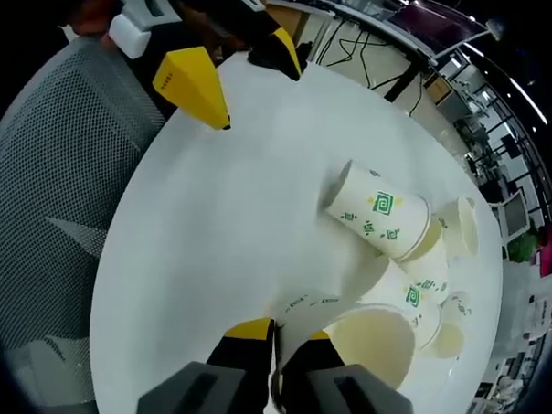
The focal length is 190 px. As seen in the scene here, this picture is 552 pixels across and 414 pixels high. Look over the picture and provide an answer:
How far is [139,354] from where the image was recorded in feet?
0.32

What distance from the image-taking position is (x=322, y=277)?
0.16 metres

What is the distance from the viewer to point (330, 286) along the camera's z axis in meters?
0.16

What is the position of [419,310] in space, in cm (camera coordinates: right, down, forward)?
(11.6, 7.9, 10.7)

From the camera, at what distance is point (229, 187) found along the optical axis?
0.562ft

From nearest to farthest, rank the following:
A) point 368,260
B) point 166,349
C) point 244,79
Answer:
point 166,349 → point 368,260 → point 244,79

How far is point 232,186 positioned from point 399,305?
0.571 ft

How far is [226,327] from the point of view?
0.424ft

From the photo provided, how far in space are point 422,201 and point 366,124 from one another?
6.90 inches

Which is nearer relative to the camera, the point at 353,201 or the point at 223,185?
the point at 353,201

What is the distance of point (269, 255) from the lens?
0.521ft

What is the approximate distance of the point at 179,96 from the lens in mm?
69

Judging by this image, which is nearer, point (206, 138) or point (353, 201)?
point (353, 201)

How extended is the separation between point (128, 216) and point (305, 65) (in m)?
0.34

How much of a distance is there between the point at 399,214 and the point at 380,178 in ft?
0.11

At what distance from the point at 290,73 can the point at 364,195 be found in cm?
11.7

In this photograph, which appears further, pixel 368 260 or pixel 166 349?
pixel 368 260

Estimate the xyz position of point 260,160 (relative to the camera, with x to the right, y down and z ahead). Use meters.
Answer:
(-0.016, -0.047, 0.189)

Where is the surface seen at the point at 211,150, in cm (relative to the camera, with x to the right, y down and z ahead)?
(-6.4, -5.8, 18.1)

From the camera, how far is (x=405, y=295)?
11.3 cm

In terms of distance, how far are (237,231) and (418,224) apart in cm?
15.6

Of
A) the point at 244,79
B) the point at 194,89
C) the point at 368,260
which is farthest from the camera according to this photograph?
the point at 244,79

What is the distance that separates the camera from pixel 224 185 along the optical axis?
0.561 feet
